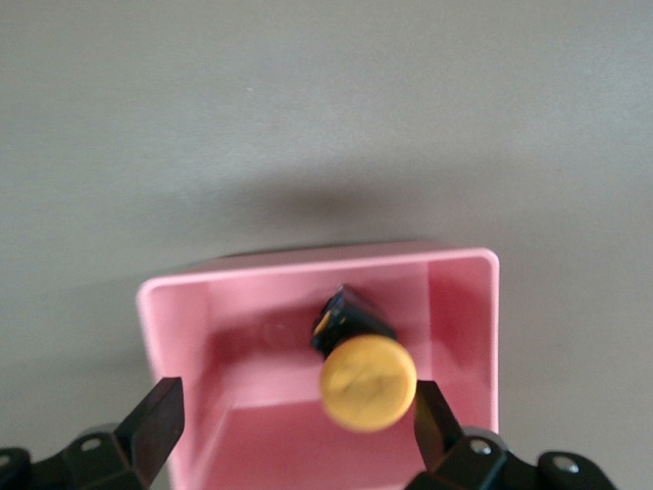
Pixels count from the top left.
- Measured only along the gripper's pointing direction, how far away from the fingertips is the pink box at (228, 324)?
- 7 cm
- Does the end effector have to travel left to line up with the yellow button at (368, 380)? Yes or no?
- no
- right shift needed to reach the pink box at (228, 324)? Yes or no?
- no
